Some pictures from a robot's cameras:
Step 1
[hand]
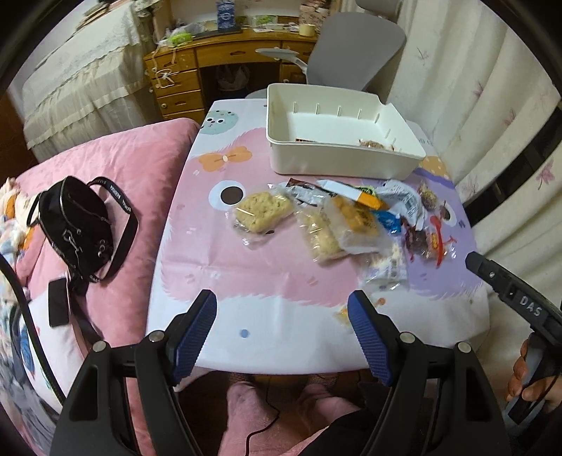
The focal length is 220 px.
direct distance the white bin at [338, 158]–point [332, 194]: 6.8cm.
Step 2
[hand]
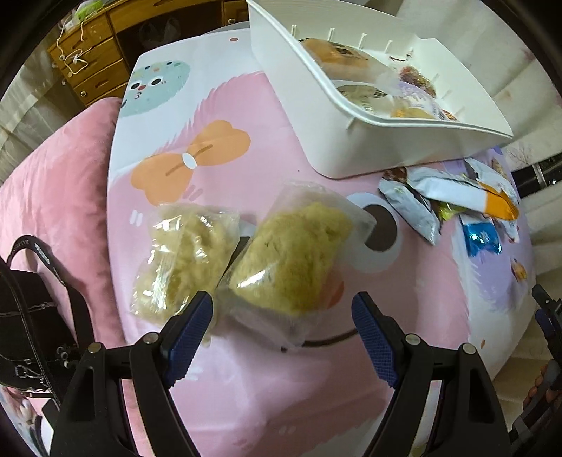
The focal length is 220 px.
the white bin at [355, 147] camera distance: 11.8cm.
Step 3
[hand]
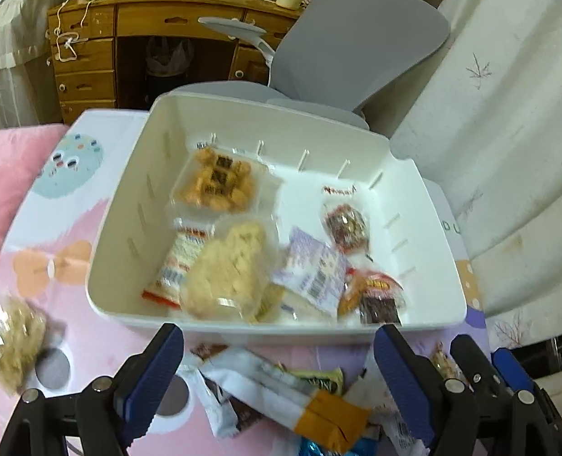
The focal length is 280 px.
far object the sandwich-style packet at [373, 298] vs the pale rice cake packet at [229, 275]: The sandwich-style packet.
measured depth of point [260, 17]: 78.9cm.
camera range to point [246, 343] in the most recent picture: 20.5cm.
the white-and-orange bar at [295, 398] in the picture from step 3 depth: 16.7cm.
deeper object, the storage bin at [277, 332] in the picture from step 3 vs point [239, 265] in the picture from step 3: Point [239, 265] in the picture from step 3.
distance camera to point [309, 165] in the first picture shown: 36.8cm.
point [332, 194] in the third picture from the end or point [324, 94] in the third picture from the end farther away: Point [324, 94] in the third picture from the end.
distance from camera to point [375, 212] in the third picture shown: 37.4cm.
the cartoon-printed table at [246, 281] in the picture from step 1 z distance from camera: 30.9cm.
